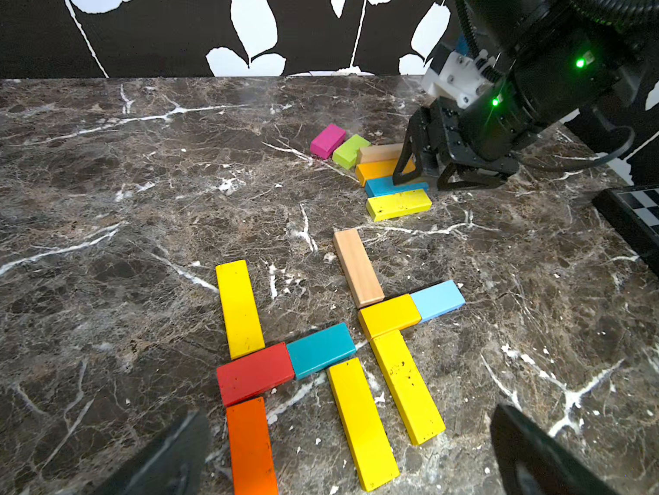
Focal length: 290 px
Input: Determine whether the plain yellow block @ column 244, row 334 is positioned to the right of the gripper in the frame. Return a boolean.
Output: False
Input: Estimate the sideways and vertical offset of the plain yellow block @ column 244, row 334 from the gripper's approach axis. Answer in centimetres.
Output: Left by 9.1 centimetres, down by 9.3 centimetres
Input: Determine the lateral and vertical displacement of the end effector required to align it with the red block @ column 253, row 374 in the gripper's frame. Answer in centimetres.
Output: Left by 7.8 centimetres, down by 10.9 centimetres
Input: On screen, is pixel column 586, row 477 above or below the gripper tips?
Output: Below
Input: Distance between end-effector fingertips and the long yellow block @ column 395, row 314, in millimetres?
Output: Approx. 212 millimetres
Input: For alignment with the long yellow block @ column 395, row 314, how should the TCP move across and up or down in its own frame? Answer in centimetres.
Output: Right by 5.1 centimetres, down by 10.0 centimetres
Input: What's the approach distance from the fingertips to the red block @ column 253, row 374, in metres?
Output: Approx. 0.115 metres
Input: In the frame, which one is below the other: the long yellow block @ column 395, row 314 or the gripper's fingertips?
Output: The gripper's fingertips
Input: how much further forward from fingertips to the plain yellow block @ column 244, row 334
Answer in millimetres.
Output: Approx. 143 millimetres
